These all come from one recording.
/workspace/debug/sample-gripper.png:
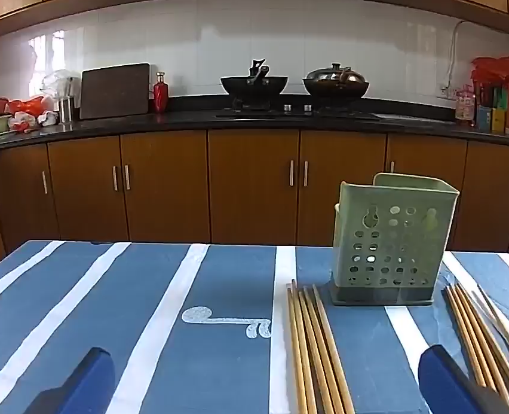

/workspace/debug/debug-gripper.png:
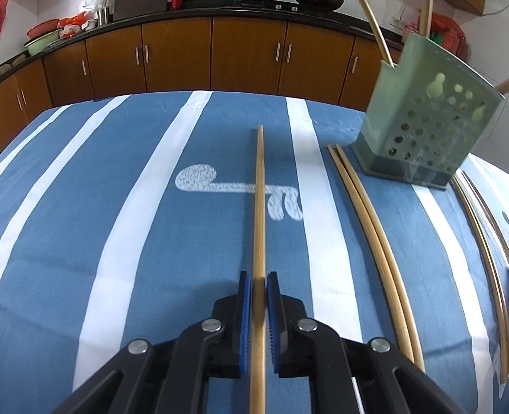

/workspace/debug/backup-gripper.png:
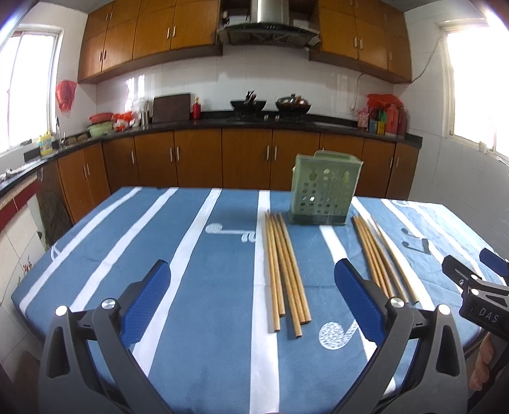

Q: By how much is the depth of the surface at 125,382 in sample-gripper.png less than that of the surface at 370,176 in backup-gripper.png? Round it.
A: 1.2 m
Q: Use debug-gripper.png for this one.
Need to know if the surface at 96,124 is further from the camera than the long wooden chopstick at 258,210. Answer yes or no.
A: yes
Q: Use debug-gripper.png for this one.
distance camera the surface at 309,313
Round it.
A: 0.1 m
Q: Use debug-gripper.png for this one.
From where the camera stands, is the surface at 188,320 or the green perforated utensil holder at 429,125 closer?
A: the surface at 188,320
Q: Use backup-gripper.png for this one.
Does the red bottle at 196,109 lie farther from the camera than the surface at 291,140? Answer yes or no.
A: yes
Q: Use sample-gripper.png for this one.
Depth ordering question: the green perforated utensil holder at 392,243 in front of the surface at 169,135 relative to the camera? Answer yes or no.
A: yes
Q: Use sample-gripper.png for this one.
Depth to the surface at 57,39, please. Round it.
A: 1.8 m
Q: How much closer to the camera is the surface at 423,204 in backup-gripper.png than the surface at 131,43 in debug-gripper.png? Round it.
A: 0.4 m
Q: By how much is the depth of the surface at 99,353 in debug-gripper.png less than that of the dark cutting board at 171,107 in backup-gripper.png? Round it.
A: 1.6 m
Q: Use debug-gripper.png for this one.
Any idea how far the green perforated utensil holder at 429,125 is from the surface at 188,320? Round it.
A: 0.2 m
